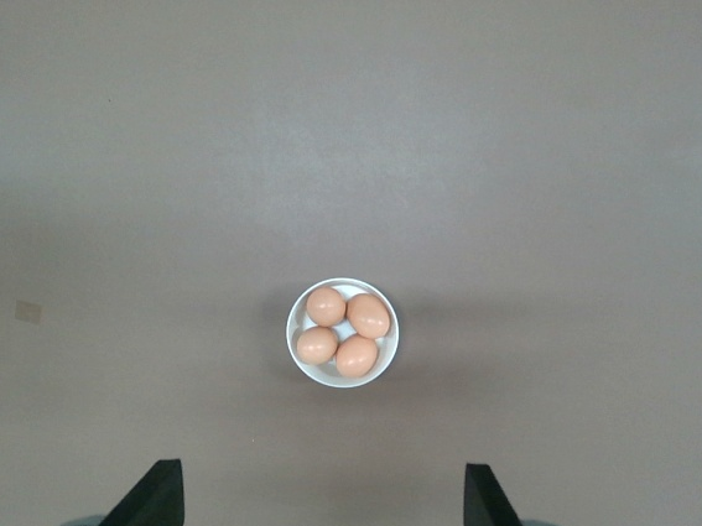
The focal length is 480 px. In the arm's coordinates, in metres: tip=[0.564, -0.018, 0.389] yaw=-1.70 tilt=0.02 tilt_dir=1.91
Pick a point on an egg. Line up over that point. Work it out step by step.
Egg: at (369, 316)
Spot straight below the gripper: (352, 313)
Gap right in the image ≈ 0.017 m
Gap up in the image ≈ -0.002 m
Image right, in the arm's axes = (cos(yaw), sin(yaw)) = (cos(-1.70), sin(-1.70)) = (-0.129, -0.992)
Image up, in the arm's axes = (-sin(yaw), cos(yaw)) = (0.992, -0.129)
Move = gap right × image right + gap up × image up = 0.017 × (-0.129, -0.992) + (-0.002) × (0.992, -0.129) = (-0.004, -0.017) m
New position = tip + move = (0.564, -0.018) + (-0.004, -0.017) = (0.560, -0.035) m
Length of the move = √((-0.004)² + (-0.017)²) = 0.017 m
Lined up before the move (within 0.02 m)? 0.017 < 0.02, so yes
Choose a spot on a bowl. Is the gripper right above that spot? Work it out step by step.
Bowl: at (325, 374)
Spot straight below the gripper: (352, 313)
Gap right in the image ≈ -0.032 m
Gap up in the image ≈ -0.067 m
Image right, in the arm's axes = (cos(yaw), sin(yaw)) = (cos(-1.70), sin(-1.70)) = (-0.129, -0.992)
Image up, in the arm's axes = (-sin(yaw), cos(yaw)) = (0.992, -0.129)
Move = gap right × image right + gap up × image up = -0.032 × (-0.129, -0.992) + (-0.067) × (0.992, -0.129) = (-0.062, 0.040) m
New position = tip + move = (0.564, -0.018) + (-0.062, 0.040) = (0.502, 0.022) m
Length of the move = √((-0.062)² + 0.040²) = 0.074 m
Lined up (within 0.02 m)? 0.074 ≥ 0.02, so no
